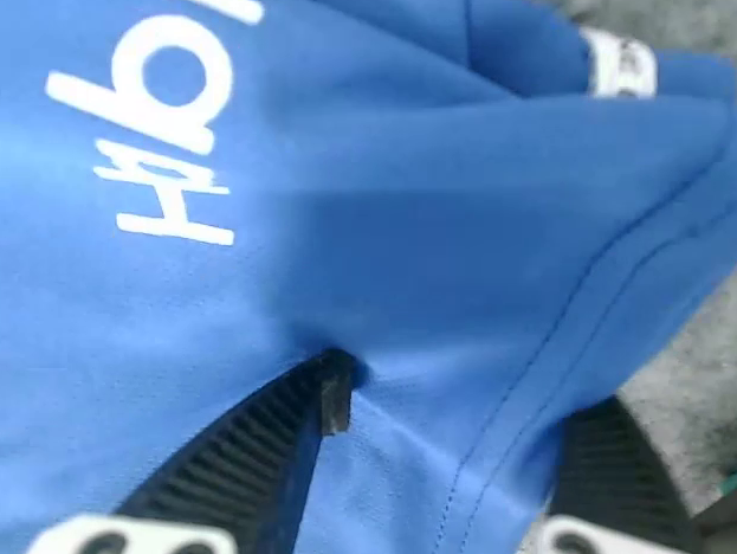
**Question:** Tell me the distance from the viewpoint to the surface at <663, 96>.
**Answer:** approx. 8.6cm

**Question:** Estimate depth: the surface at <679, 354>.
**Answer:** approx. 11.7cm

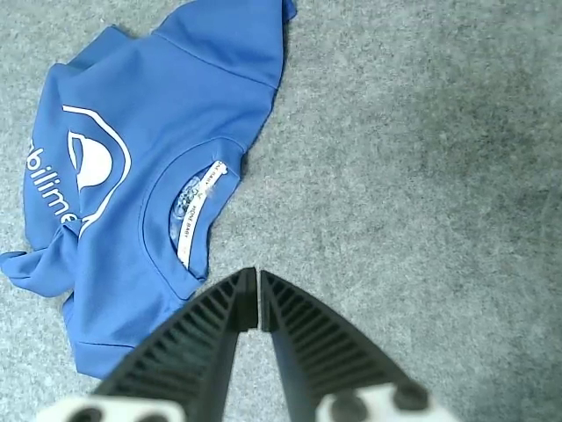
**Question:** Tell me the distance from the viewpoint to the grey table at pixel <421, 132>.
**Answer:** approx. 25.8cm

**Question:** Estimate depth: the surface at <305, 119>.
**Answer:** approx. 26.9cm

